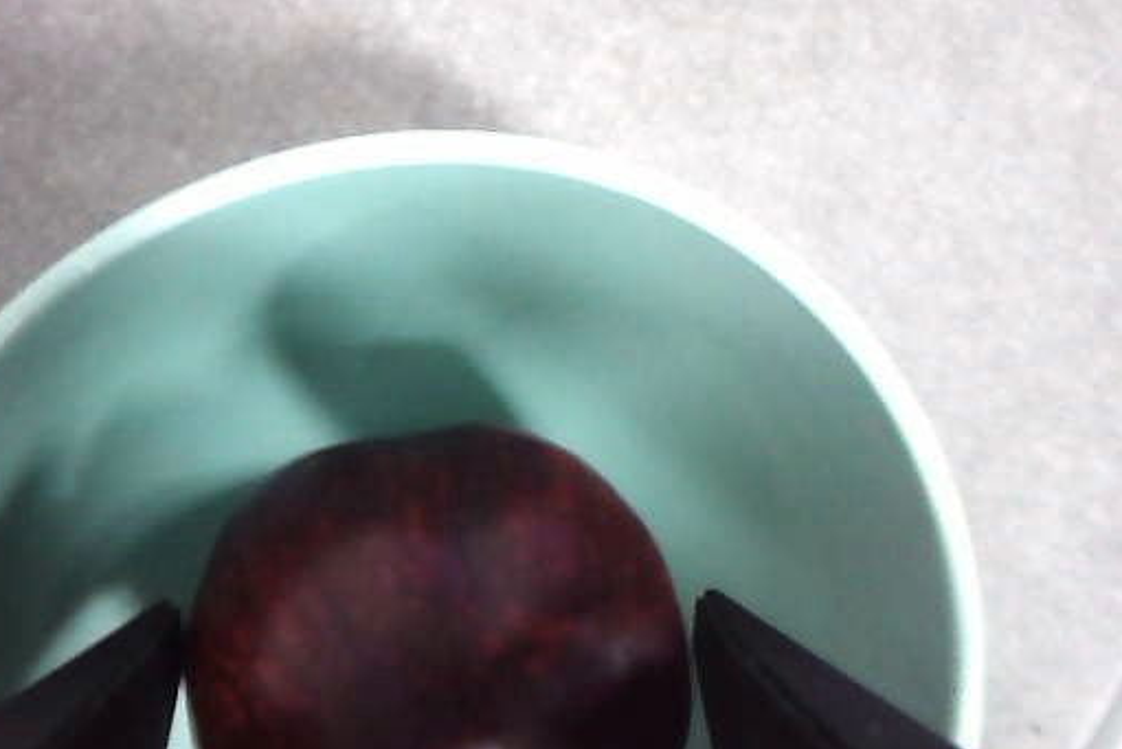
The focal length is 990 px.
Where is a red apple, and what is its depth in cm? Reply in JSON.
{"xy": [438, 664], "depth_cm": 9.6}
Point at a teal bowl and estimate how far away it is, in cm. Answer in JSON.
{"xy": [321, 295], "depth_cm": 13.2}
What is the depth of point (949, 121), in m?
0.168
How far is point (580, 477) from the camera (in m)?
0.112
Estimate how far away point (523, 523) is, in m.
0.103
